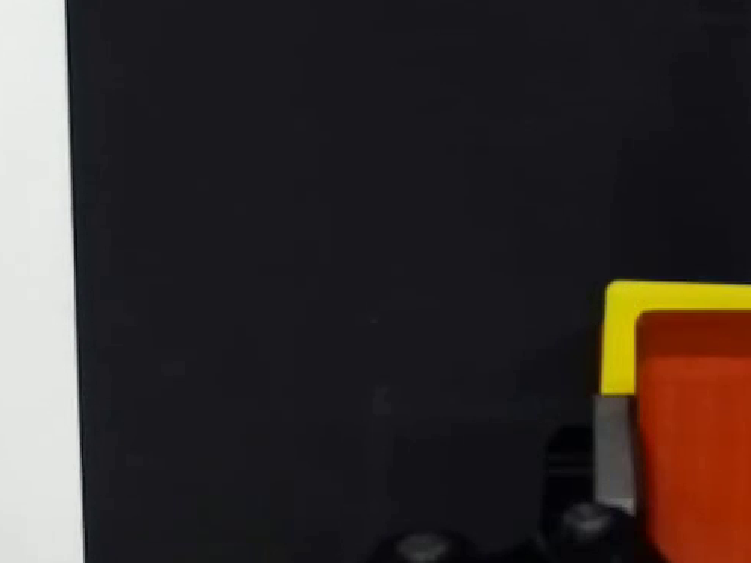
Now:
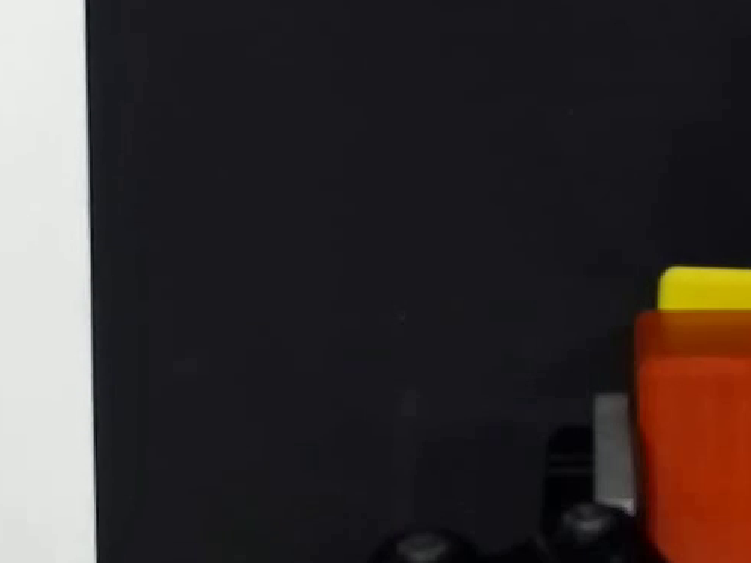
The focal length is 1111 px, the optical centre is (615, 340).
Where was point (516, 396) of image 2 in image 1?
[478, 395]
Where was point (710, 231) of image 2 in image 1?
[660, 238]
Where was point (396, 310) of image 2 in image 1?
[364, 314]
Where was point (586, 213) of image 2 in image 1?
[542, 222]
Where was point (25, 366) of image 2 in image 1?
[9, 370]
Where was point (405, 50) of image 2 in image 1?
[369, 68]
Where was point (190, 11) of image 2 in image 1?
[163, 31]
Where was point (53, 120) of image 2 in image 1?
[33, 135]
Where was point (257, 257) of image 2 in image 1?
[230, 265]
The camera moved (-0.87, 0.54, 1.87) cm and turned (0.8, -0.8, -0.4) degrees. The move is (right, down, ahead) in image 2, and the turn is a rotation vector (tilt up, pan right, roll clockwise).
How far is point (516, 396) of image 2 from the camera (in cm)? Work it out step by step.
Match in image 1: (478, 395)
Lens distortion: small
Without the rotation = (478, 395) rotated by (-0.8, 0.8, 0.4) degrees = (493, 410)
Parallax in x = 493 - 516 = -23 px
Pixels from centre = 493 - 615 = -122 px
Depth = (focal length × move right - pixels from centre × move ahead) / parallax = (1111 × (-0.87) - (-122) × 1.87) / (-23) = (-966.57 - (-228.14)) / (-23) = -738.43 / (-23) = 32.1 cm
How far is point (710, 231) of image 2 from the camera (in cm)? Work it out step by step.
Match in image 1: (660, 238)
Lens distortion: small
Without the rotation = (660, 238) rotated by (-0.8, 0.8, 0.4) degrees = (676, 254)
Parallax in x = 676 - 710 = -34 px
Pixels from centre = 676 - 615 = 61 px
Depth = (focal length × move right - pixels from centre × move ahead) / parallax = (1111 × (-0.87) - 61 × 1.87) / (-34) = (-966.57 - 114.07) / (-34) = -1080.64 / (-34) = 31.8 cm
